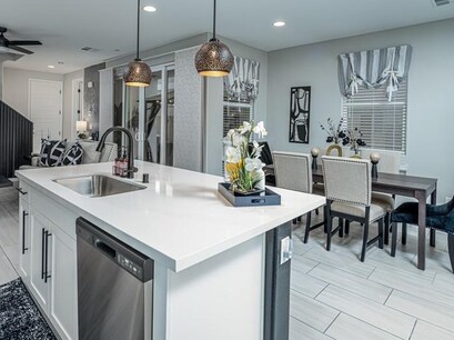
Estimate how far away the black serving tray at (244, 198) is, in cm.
149.6
